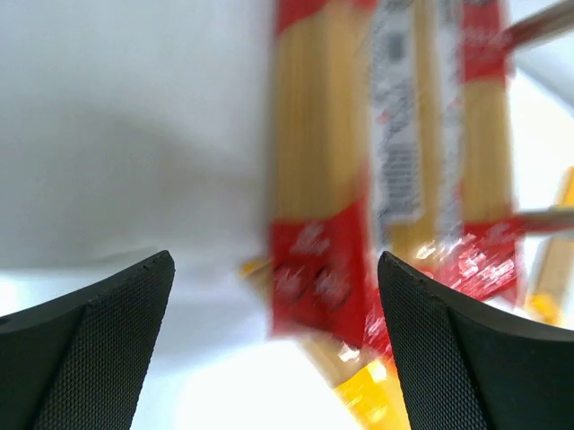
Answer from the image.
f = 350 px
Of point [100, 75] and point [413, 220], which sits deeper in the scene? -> point [413, 220]
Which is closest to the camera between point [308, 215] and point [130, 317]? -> point [130, 317]
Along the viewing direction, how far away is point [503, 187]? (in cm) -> 26.9 centimeters
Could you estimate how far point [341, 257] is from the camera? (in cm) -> 16.9 centimeters
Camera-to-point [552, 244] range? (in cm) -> 53.7 centimeters
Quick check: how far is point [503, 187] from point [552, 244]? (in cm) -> 36.8 centimeters
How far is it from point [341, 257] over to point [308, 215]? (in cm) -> 2.7 centimeters
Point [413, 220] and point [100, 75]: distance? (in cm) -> 18.3 centimeters
